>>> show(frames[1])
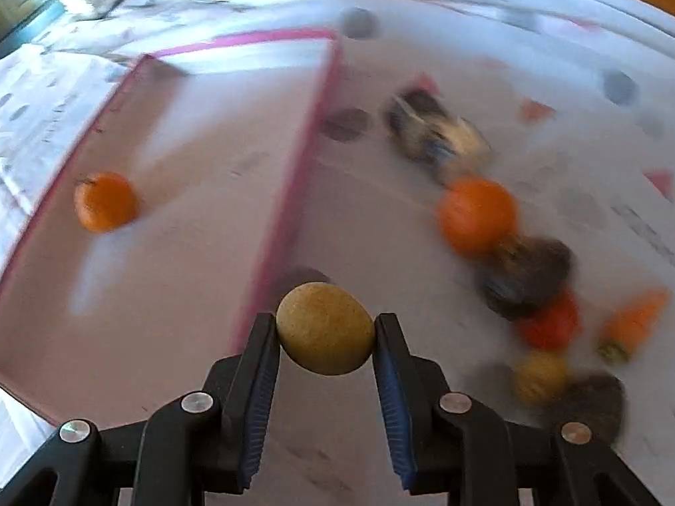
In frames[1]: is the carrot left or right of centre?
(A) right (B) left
A
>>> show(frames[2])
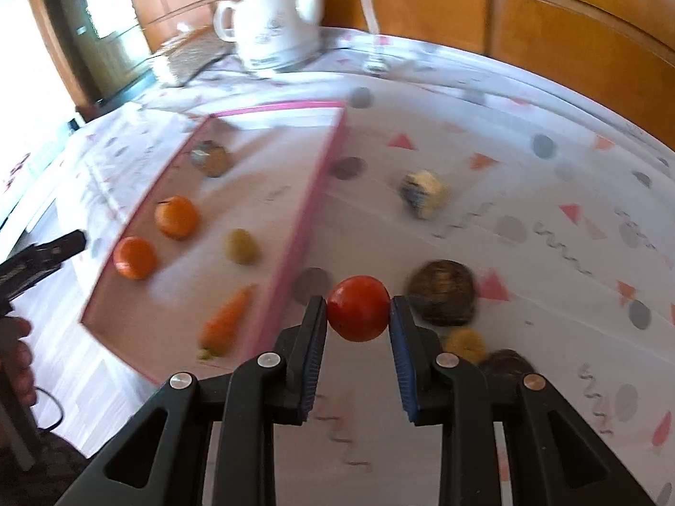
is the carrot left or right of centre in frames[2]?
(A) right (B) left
B
